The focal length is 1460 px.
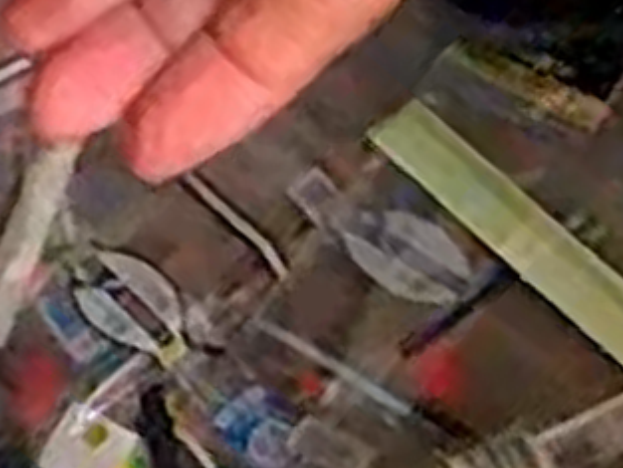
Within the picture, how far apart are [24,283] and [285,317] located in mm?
95

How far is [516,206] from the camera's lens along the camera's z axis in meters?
0.53

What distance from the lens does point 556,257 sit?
0.52 metres

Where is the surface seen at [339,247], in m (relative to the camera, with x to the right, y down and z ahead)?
(0.010, 0.005, 0.524)

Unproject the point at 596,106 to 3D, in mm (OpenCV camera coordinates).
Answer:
(107, -48, 552)

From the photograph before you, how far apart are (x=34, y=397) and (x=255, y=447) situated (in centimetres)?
7.7

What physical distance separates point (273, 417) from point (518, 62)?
169 millimetres

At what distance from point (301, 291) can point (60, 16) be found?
308mm

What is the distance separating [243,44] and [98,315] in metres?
0.32

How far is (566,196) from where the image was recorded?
1.760 ft

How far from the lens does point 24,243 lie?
523 mm

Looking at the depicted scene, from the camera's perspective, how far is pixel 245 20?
0.651 feet

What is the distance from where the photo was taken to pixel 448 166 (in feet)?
1.76

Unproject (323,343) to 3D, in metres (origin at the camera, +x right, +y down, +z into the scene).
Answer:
(0.004, 0.038, 0.508)

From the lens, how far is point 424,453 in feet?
1.60

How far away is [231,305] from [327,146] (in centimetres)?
7.2

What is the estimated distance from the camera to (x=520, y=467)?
1.587 ft

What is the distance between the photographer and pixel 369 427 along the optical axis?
1.619ft
